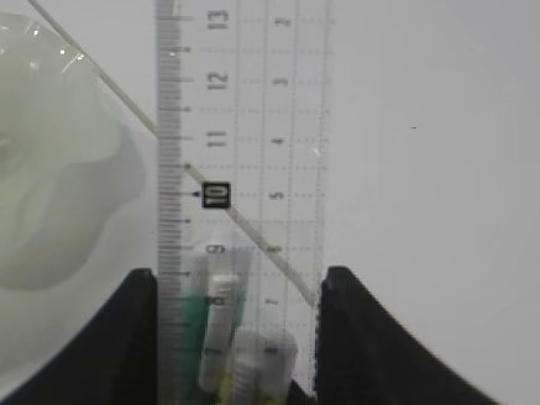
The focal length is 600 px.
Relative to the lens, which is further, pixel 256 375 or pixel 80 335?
pixel 256 375

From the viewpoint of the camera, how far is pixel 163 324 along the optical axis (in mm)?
107

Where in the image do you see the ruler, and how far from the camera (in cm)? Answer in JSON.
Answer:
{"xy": [240, 85], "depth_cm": 9.7}

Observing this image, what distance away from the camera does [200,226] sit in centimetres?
10.3

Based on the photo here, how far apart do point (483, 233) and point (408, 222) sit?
0.046 m

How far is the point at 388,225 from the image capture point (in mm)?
354

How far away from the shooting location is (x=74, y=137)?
298 mm

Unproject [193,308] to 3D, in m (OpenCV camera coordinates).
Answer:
(-0.013, 0.018, 0.106)

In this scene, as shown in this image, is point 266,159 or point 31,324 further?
point 31,324

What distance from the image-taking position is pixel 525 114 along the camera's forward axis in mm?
485

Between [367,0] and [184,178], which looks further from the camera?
[367,0]

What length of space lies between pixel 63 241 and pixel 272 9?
0.230m

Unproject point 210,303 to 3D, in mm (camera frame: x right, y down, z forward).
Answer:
(-10, 17, 107)

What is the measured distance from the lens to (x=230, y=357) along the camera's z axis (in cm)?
11.0

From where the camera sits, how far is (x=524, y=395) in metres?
0.286

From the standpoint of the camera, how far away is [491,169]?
0.417 meters

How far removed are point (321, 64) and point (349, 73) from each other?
39.8 centimetres

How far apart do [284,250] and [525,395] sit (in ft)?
0.740
